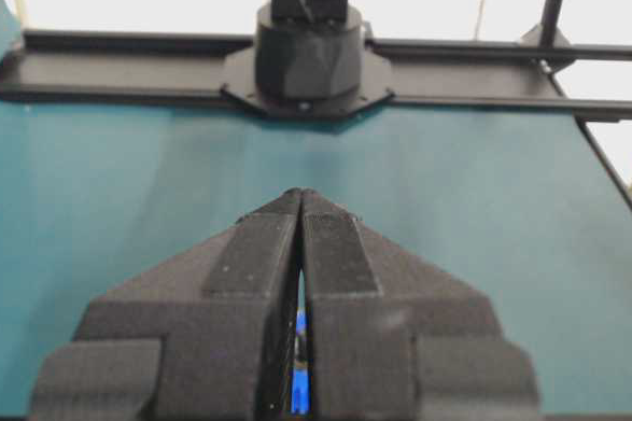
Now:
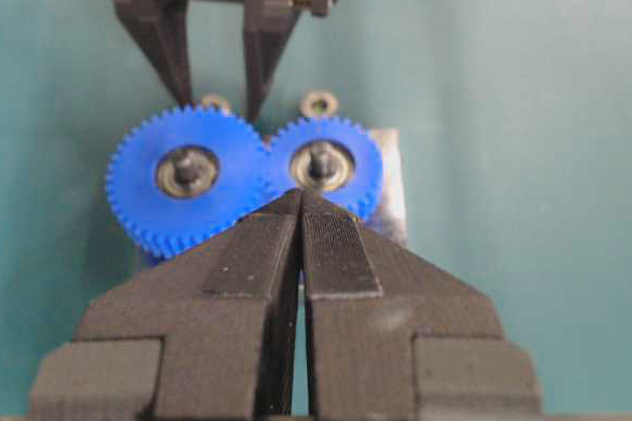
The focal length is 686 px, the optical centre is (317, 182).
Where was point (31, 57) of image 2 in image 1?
[73, 260]
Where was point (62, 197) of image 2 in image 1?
hidden
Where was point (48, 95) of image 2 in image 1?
[83, 289]
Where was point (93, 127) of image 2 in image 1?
hidden
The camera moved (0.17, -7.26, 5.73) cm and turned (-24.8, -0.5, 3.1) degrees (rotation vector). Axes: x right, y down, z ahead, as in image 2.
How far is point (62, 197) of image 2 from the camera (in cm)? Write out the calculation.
Match in image 1: hidden, so can't triangulate
Estimated depth ~ 37.9 cm
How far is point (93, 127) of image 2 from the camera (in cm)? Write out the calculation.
Match in image 1: hidden, so can't triangulate
Estimated depth ~ 40.4 cm
